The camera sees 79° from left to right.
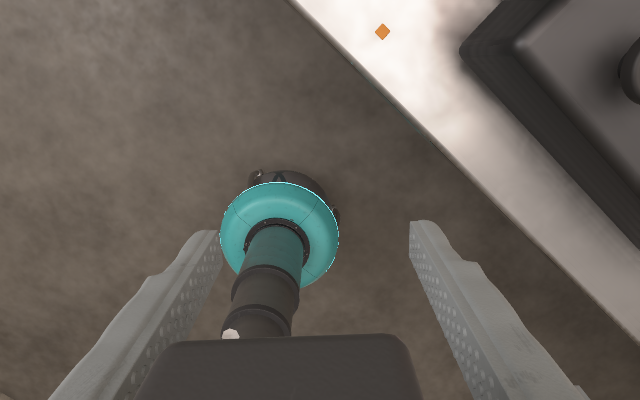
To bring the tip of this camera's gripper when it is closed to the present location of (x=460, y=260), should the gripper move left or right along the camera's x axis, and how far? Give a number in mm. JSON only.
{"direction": "right", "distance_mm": 49}

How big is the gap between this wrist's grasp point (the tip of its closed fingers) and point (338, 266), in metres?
1.469

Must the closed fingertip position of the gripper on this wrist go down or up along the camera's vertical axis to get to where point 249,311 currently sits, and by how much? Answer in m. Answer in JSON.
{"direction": "down", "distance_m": 0.196}

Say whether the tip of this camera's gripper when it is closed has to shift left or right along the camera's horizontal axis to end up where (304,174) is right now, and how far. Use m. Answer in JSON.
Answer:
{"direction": "left", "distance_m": 0.051}

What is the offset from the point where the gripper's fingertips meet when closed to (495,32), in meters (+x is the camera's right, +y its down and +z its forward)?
(0.199, -0.206, 0.266)

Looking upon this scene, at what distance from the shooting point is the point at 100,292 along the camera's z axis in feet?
5.441

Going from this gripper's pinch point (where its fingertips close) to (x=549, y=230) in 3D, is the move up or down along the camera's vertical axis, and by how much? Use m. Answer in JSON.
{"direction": "down", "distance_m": 0.031}

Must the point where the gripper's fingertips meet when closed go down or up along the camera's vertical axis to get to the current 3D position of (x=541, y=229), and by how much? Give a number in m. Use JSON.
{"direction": "down", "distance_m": 0.029}

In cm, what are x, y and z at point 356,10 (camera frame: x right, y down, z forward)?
(4.9, -25.6, 52.3)

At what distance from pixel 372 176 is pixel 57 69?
118.5 cm

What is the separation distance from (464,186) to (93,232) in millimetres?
1484

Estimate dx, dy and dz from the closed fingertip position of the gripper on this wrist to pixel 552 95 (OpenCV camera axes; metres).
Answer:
(0.238, -0.124, 0.225)

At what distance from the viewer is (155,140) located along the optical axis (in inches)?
56.66

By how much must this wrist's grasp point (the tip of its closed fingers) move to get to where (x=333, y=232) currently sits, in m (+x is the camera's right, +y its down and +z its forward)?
(0.043, 0.079, 0.992)

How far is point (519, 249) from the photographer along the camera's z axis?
158.2 cm

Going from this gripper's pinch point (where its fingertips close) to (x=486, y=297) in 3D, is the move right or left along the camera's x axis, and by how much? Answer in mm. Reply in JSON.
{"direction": "right", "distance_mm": 49}

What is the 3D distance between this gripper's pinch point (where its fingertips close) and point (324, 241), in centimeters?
97.6

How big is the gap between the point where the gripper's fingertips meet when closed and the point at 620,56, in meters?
0.388

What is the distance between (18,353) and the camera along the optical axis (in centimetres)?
176.8
